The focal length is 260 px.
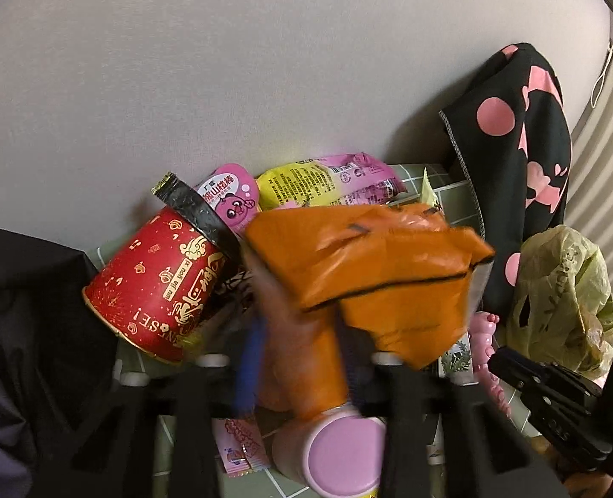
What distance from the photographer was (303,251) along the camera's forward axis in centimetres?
10.9

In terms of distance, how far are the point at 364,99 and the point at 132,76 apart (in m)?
0.164

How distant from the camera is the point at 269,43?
11.4 centimetres

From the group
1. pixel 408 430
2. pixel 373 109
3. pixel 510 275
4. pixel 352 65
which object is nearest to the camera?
pixel 408 430

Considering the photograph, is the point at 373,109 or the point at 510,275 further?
the point at 510,275

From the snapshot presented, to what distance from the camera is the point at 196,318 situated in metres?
0.130

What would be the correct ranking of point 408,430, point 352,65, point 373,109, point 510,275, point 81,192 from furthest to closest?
point 510,275
point 373,109
point 352,65
point 81,192
point 408,430

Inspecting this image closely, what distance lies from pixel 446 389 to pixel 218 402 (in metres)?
0.072

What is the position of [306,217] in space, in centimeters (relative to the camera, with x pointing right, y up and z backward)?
(0.0, 1.4, -11.8)

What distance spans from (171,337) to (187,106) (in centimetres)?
12.8

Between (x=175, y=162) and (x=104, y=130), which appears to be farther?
(x=175, y=162)

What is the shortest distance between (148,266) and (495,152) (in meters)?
0.283

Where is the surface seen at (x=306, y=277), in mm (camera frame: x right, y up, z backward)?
(0, -11, -104)

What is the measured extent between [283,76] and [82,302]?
7.95 inches

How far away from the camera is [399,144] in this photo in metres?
0.246

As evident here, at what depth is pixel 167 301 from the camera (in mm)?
117

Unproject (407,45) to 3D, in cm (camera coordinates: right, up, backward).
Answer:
(8.1, 15.8, -14.7)

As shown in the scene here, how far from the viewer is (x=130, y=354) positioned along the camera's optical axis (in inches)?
5.47

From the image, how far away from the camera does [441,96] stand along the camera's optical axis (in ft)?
0.689

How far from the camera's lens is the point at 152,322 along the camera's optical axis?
0.110m

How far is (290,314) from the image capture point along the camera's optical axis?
0.110 metres

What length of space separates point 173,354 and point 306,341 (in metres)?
0.072

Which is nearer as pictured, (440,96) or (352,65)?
(352,65)
